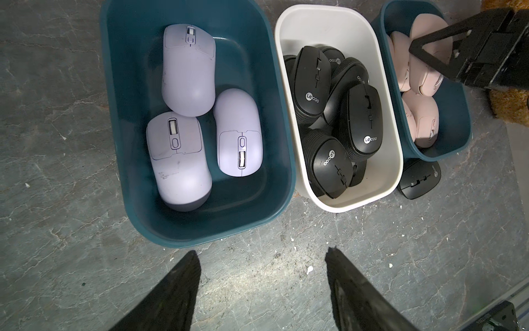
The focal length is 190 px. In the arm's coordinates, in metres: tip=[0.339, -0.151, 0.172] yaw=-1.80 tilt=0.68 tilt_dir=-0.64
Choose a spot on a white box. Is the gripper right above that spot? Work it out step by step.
White box: at (309, 24)
Where the gripper would land: (235, 227)
Error right in the picture ≈ 0.102 m
Error up in the picture ≈ 0.246 m
Picture right, in the arm's axes = (cos(yaw), sin(yaw)) = (cos(-1.80), sin(-1.80)) = (-0.227, -0.974)
Picture up, in the arm's axes = (-sin(yaw), cos(yaw)) = (0.974, -0.227)
Move = error right * picture right + error up * picture up = 0.102 * (-0.227, -0.974) + 0.246 * (0.974, -0.227) = (0.216, -0.155) m
Target = tip + move = (0.339, -0.151) + (0.216, -0.155) = (0.555, -0.306) m
Length of the move = sqrt(0.216^2 + (-0.155)^2) = 0.266 m
Lined up (within 0.02 m)? 0.266 >= 0.02, so no
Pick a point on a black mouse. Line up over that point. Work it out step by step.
Black mouse: at (309, 77)
Where the gripper would land: (235, 227)
Error right in the picture ≈ 0.090 m
Error up in the picture ≈ 0.162 m
Picture right, in the arm's axes = (cos(yaw), sin(yaw)) = (cos(-1.80), sin(-1.80)) = (-0.227, -0.974)
Picture up, in the arm's axes = (-sin(yaw), cos(yaw)) = (0.974, -0.227)
Move = error right * picture right + error up * picture up = 0.090 * (-0.227, -0.974) + 0.162 * (0.974, -0.227) = (0.137, -0.124) m
Target = tip + move = (0.339, -0.151) + (0.137, -0.124) = (0.476, -0.275) m
Length of the move = sqrt(0.137^2 + (-0.124)^2) = 0.185 m
Lined up before the move (within 0.02 m)? 0.185 >= 0.02, so no
